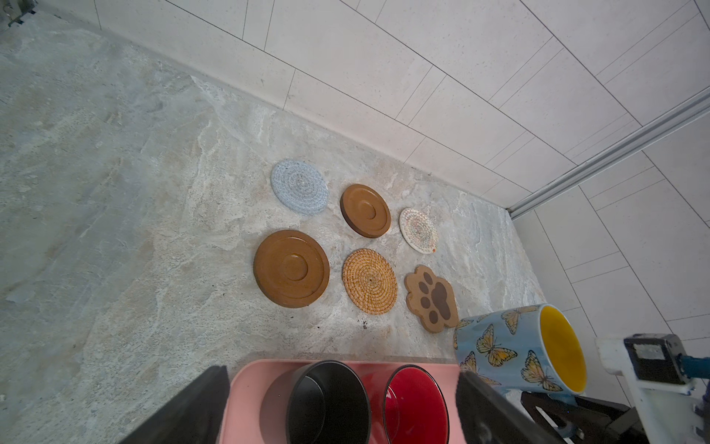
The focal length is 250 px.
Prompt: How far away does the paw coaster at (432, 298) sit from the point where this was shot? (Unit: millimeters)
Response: It's 468 mm away.

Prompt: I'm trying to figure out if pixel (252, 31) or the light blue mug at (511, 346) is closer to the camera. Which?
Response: The light blue mug at (511, 346), by the look of it.

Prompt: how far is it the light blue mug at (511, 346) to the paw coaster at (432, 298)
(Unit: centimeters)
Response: roughly 19.1 cm

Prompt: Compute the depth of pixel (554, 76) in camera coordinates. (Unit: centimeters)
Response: It's 50.4 cm away.

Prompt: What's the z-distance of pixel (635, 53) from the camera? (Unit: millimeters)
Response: Approximately 473 mm.

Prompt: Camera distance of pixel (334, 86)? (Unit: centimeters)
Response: The camera is 51.1 cm from pixel (334, 86).

